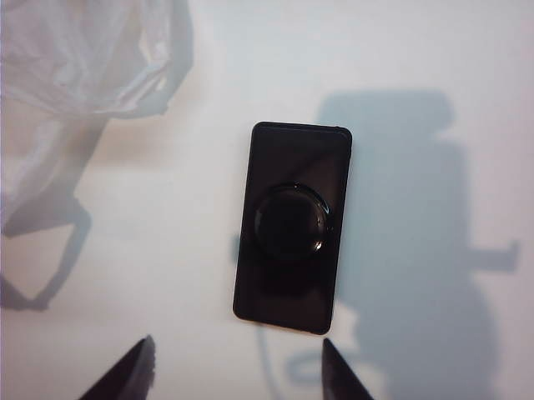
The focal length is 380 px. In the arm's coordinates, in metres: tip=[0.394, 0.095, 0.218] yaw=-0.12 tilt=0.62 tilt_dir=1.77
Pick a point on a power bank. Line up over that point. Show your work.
Power bank: at (292, 226)
Where the gripper would land: (314, 261)
Gap right in the image ≈ -0.015 m
Gap up in the image ≈ 0.023 m
Image right, in the arm's axes = (cos(yaw), sin(yaw)) = (cos(-0.12), sin(-0.12)) = (0.993, -0.120)
Image up, in the arm's axes = (-sin(yaw), cos(yaw)) = (0.120, 0.993)
Move = gap right × image right + gap up × image up = -0.015 × (0.993, -0.120) + 0.023 × (0.120, 0.993) = (-0.012, 0.025) m
Goal = tip + move = (0.394, 0.095) + (-0.012, 0.025) = (0.382, 0.120) m
Length of the move = √((-0.012)² + 0.025²) = 0.028 m
Lined up before the move (within 0.02 m)? 0.028 ≥ 0.02, so no
